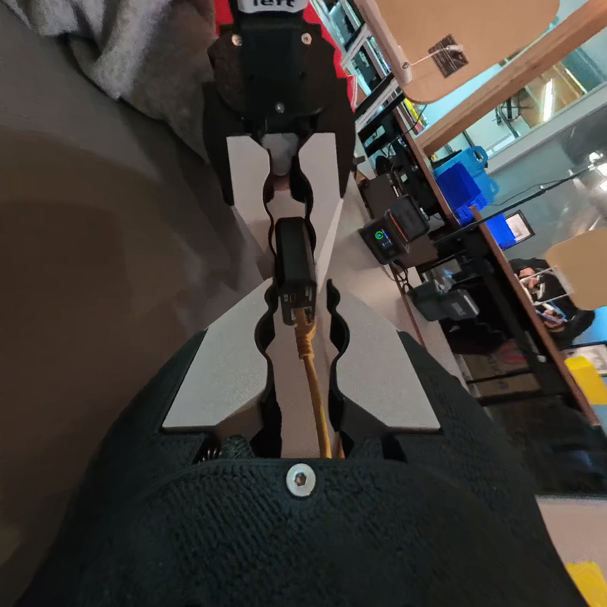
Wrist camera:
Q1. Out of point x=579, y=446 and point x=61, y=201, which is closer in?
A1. Point x=61, y=201

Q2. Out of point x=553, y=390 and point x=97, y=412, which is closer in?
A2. Point x=97, y=412

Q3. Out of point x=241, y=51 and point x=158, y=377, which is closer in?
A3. Point x=158, y=377

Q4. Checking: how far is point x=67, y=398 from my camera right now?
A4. 106mm

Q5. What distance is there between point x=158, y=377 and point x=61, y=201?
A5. 125mm

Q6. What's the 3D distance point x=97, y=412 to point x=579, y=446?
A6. 4277mm

